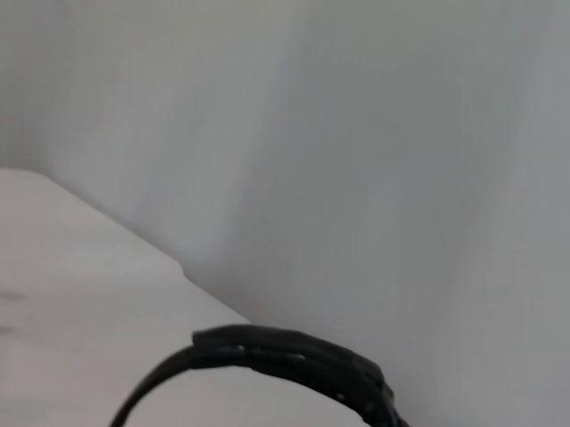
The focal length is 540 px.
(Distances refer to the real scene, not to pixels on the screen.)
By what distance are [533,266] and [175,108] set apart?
487mm

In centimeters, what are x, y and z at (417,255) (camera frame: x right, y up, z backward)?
(11.6, -3.8, -49.5)

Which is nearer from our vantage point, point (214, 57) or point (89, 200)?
point (214, 57)

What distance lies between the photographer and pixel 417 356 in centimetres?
49.3

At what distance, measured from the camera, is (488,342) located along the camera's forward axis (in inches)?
17.82

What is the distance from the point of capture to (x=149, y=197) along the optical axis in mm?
756

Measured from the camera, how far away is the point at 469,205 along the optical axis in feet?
1.520

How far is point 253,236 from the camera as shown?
628 millimetres

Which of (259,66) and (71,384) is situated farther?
(259,66)

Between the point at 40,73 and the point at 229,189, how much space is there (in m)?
0.518

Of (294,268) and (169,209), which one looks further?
(169,209)

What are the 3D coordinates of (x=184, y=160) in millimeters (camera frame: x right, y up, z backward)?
(-140, 72, -709)

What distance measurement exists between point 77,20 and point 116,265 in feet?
1.531

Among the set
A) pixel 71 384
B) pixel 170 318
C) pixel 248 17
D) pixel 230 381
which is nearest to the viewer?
pixel 71 384

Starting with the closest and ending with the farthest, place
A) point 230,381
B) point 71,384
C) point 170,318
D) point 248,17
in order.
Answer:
point 71,384, point 230,381, point 170,318, point 248,17

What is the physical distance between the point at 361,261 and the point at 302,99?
0.187 metres

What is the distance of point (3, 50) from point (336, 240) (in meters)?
0.852

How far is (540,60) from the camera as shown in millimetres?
422

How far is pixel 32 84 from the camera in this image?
0.976 metres

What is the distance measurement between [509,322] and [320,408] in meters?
0.170

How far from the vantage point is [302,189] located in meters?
0.583

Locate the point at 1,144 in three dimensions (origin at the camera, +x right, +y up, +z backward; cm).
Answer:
(-55.9, 13.6, -105.1)

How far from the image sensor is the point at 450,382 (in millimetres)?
473
